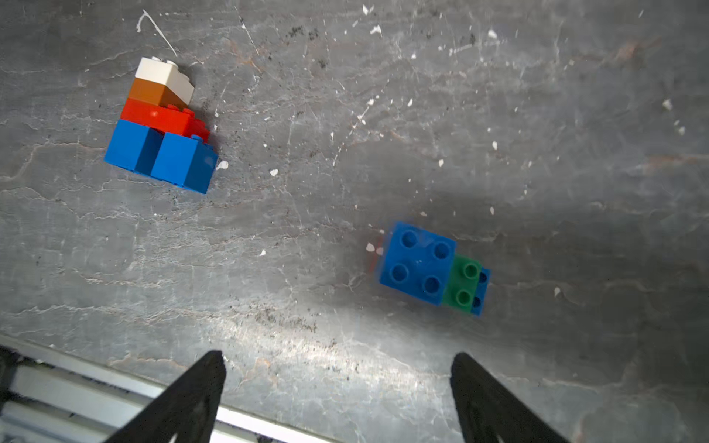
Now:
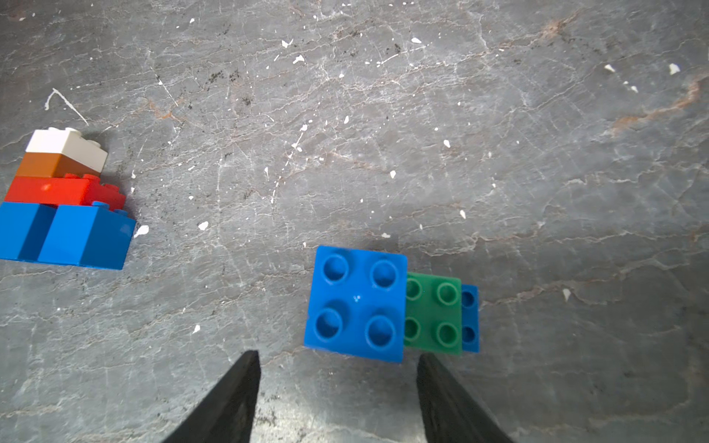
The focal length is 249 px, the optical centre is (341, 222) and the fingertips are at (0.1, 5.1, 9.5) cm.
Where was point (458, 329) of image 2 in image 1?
[471, 297]
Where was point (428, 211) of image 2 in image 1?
[464, 202]
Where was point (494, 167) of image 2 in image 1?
[530, 176]
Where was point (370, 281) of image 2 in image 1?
[430, 253]
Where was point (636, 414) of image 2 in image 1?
[578, 383]
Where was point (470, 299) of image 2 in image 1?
[483, 278]
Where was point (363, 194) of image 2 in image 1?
[412, 175]
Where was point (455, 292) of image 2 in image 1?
[476, 271]
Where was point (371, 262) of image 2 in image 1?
[434, 241]
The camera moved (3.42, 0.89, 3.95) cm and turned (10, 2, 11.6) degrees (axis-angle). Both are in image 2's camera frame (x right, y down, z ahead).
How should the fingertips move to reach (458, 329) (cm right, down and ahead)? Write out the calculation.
In image 1: (471, 297)
Lens distortion: small
Corrected for the turn = (471, 297) rotated by (-10, -2, -11.6) degrees = (485, 316)
Shift in x = 485 - 458 = 27 px
Pixels from centre = 485 - 341 = 144 px
Depth = (focal length * move right - pixels from centre * move ahead) / shift = (249 * 3.42 - 144 * 3.95) / 27 = (851.58 - 568.8) / 27 = 282.78 / 27 = 10.5 cm
Right of the camera: about 4.9 cm
Down from the camera: about 4.3 cm
Offset = (right, down, depth) - fingertips = (4.9, 4.3, 10.5) - (0.1, 5.1, 9.5) = (4.8, -0.8, 1.0) cm
Would closing now pinch that exact spot? maybe
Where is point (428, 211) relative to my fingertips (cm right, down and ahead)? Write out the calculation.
In image 1: (464, 202)
Lens distortion: small
Corrected for the turn = (464, 202) rotated by (-10, -2, -11.6) degrees = (451, 222)
Shift in x = 451 - 428 = 23 px
Pixels from centre = 451 - 341 = 110 px
Depth = (focal length * move right - pixels from centre * move ahead) / shift = (249 * 3.42 - 110 * 3.95) / 23 = (851.58 - 434.5) / 23 = 417.08 / 23 = 18.1 cm
Right of the camera = (x - centre x) * depth / focal length = (428 - 341) * 18.1 / 249 = 6.3 cm
Down from the camera = (y - centre y) * depth / focal length = (211 - 222) * 18.1 / 249 = -0.8 cm
Offset = (right, down, depth) - fingertips = (6.3, -0.8, 18.1) - (0.1, 5.1, 9.5) = (6.2, -5.9, 8.6) cm
Would closing now pinch that exact spot? no
